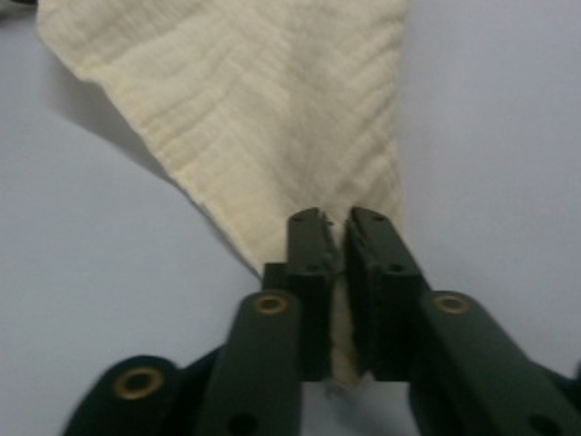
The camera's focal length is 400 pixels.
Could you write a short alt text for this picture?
A dark robotic gripper pinches a cream-colored cloth over a pale, plain surface.
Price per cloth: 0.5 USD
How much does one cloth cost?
0.5 USD
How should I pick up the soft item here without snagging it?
Grip gently and lift slowly
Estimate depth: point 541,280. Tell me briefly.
4.4 inches from the camera.
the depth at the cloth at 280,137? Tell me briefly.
Depth: 5.3 inches.
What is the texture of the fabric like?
Crinkled, with fine wrinkles
